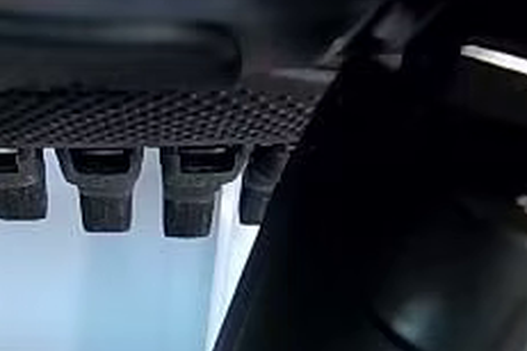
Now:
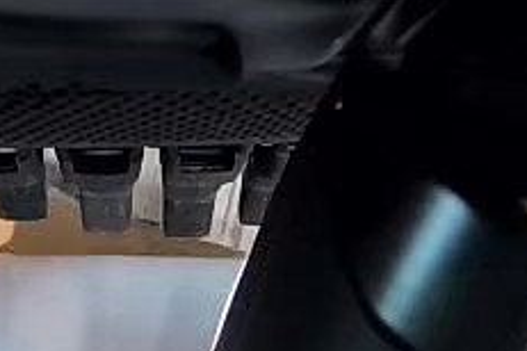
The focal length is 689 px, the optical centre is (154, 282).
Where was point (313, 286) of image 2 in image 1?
on the gripper
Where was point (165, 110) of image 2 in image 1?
on the gripper
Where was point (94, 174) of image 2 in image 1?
on the gripper
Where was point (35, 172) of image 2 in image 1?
on the gripper
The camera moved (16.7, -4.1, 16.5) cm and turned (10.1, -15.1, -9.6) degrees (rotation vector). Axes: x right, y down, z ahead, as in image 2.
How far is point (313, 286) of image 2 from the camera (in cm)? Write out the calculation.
Match in image 1: it moves with the camera, so can't triangulate
Depth by eye ≈ 6.2 cm
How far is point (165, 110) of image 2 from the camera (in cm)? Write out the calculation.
Match in image 1: it moves with the camera, so can't triangulate
Depth by eye ≈ 8.4 cm
